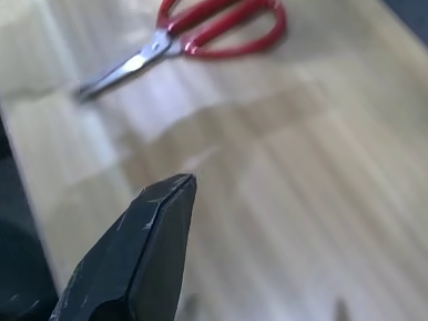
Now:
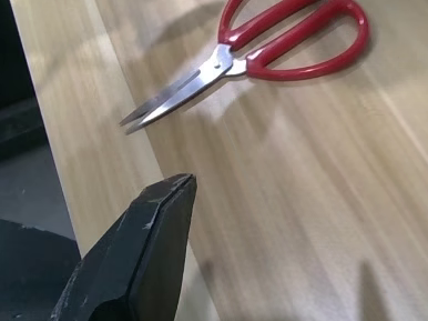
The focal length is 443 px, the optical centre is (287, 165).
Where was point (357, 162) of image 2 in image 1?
[277, 120]
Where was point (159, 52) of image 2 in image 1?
[104, 35]
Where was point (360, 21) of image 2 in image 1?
[279, 12]
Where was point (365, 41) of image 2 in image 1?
[283, 27]
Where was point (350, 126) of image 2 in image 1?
[272, 92]
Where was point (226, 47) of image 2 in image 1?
[164, 31]
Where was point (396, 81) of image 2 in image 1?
[310, 58]
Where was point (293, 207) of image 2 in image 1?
[223, 156]
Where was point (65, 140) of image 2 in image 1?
[18, 109]
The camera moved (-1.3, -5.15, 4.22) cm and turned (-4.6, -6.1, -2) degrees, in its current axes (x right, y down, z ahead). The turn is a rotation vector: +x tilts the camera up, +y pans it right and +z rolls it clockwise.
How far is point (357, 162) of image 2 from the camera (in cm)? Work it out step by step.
Match in image 1: (277, 120)
Lens distortion: small
Without the rotation = (277, 120) rotated by (4.6, 6.1, 2) degrees = (327, 84)
Disparity in y = 84 - 162 = -78 px
Pixels from centre = 84 - 165 = -81 px
Depth = (focal length * move down - pixels from centre * move ahead) / disparity = (443 * (-5.15) - (-81) * 4.22) / (-78) = (-2281.45 - (-341.82)) / (-78) = -1939.63 / (-78) = 24.9 cm
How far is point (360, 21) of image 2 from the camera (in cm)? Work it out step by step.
Match in image 1: (279, 12)
Lens distortion: small
Without the rotation = (279, 12) rotated by (4.6, 6.1, 2) degrees = (333, -29)
Disparity in y = -29 - 21 = -50 px
Pixels from centre = -29 - 165 = -194 px
Depth = (focal length * move down - pixels from centre * move ahead) / disparity = (443 * (-5.15) - (-194) * 4.22) / (-50) = (-2281.45 - (-818.68)) / (-50) = -1462.77 / (-50) = 29.3 cm
